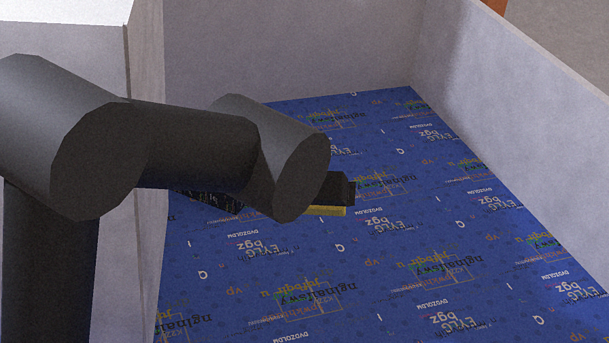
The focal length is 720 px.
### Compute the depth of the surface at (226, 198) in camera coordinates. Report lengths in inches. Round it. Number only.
48

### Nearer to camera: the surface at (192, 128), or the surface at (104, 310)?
surface at (192, 128)

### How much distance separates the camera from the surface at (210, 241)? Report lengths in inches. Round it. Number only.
46

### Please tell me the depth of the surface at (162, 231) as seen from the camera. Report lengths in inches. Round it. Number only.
44

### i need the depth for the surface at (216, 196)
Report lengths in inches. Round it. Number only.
48

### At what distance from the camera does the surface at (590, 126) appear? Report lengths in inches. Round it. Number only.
45

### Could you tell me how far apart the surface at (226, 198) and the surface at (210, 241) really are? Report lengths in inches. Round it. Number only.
3

